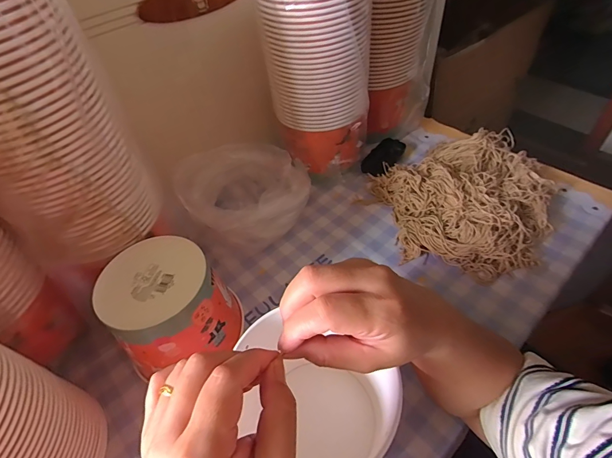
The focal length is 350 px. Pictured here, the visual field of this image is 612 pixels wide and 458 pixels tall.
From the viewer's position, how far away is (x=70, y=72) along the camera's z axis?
0.32 meters

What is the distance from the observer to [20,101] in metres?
0.30

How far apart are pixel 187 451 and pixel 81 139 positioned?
31.6 cm

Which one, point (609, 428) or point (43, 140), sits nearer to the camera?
point (609, 428)

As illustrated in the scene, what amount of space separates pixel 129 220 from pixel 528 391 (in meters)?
0.46

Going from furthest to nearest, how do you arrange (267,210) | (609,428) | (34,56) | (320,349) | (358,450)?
(267,210), (358,450), (34,56), (609,428), (320,349)

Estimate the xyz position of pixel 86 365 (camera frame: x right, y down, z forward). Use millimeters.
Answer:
(-306, 191, 490)

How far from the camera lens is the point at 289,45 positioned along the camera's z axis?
0.49 metres

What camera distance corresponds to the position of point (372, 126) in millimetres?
752

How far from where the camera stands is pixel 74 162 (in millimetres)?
353

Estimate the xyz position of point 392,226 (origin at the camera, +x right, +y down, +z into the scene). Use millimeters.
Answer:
(151, -4, 615)

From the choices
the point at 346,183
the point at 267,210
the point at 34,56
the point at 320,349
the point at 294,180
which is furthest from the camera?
the point at 346,183

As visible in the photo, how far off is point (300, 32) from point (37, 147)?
0.34 metres

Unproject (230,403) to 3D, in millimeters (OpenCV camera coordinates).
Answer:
(-38, 89, 177)

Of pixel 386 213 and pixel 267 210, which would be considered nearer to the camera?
pixel 267 210

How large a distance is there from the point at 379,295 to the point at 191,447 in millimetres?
122

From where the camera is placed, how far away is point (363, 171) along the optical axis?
721 mm

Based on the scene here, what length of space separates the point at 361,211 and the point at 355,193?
0.155ft

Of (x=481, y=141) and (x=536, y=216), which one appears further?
(x=481, y=141)

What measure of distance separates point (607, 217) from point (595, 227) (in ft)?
0.15

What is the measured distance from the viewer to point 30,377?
0.37 meters

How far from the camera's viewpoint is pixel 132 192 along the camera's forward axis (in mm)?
432

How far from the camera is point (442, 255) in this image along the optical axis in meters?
0.54
